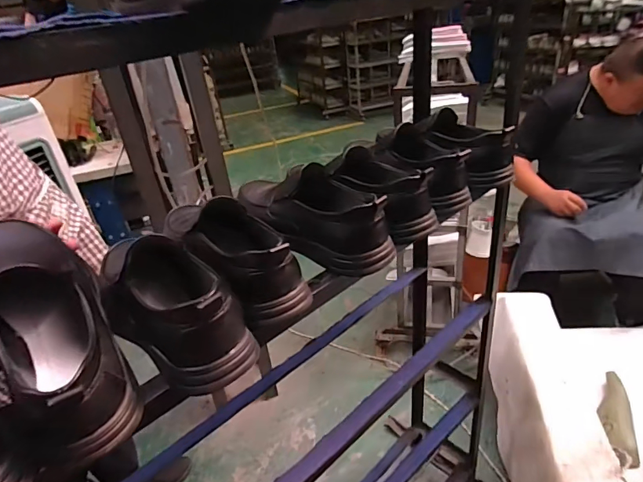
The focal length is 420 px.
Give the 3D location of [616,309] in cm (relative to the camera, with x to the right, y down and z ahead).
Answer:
(114.0, 26.6, 164.1)

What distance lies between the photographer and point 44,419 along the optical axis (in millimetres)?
306

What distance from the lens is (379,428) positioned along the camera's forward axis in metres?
1.388

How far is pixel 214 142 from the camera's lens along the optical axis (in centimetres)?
110.2

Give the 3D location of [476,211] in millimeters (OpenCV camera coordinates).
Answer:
(508, -96, 1383)

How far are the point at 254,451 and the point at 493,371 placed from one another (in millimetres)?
834

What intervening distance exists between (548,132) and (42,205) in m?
1.632

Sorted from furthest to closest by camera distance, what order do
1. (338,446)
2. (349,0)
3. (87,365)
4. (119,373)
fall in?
(338,446), (349,0), (119,373), (87,365)

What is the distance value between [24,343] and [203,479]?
1.144 meters

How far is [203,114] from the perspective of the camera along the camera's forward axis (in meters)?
1.060

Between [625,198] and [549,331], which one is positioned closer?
[549,331]

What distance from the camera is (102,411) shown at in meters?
0.333

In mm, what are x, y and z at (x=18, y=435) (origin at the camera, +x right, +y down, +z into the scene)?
(-229, 147, 318)

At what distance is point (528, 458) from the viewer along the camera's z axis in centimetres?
107.6

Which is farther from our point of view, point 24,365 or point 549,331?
point 549,331

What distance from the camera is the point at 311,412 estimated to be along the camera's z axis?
1561mm

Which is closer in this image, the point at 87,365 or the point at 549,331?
the point at 87,365

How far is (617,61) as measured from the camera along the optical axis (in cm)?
137.1

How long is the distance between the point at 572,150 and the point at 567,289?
558 millimetres

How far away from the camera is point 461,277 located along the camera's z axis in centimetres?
146.4

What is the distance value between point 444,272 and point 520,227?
1.251 feet

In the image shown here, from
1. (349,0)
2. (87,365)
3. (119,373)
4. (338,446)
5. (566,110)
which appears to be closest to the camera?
(87,365)

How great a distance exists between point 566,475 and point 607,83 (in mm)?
1243
